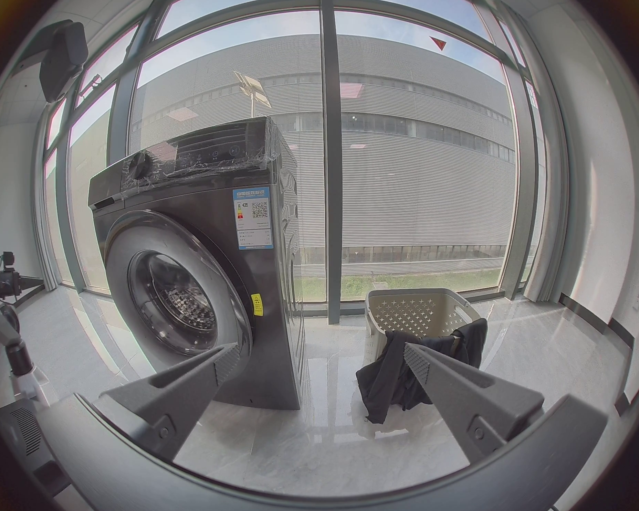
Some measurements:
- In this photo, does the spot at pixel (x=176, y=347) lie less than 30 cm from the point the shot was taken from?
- no
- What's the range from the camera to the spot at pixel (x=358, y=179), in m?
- around 0.884 m
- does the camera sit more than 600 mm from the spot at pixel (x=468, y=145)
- yes
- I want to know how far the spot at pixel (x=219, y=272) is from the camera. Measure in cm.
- around 27.0 cm
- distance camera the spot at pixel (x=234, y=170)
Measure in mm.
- around 262 mm
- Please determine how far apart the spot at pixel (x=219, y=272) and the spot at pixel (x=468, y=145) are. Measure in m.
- around 1.401 m
